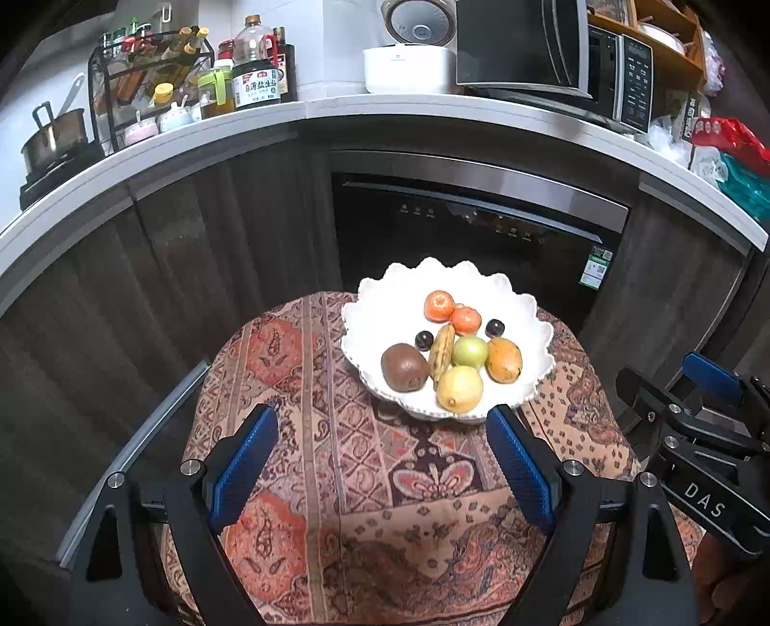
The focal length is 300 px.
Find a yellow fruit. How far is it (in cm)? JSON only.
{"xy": [461, 385], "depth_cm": 31.1}
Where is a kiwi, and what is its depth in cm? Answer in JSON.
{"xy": [404, 368], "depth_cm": 34.5}
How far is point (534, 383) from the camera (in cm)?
31.2
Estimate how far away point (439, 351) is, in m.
0.38
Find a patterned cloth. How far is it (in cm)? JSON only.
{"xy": [375, 516], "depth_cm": 26.2}
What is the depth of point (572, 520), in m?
0.05
